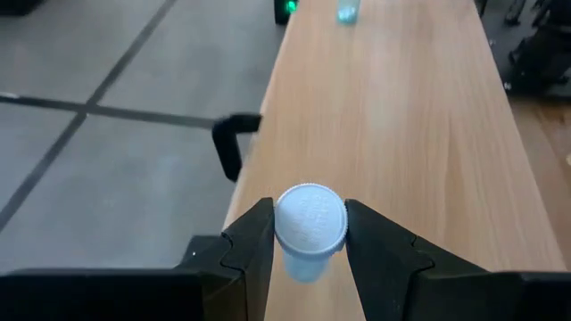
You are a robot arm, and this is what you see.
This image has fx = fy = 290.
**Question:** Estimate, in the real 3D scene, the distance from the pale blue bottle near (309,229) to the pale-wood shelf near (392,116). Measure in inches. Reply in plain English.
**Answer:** Approximately 6in.

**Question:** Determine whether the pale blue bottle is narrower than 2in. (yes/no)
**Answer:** Yes

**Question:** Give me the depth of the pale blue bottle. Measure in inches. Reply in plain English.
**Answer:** That's 4in.

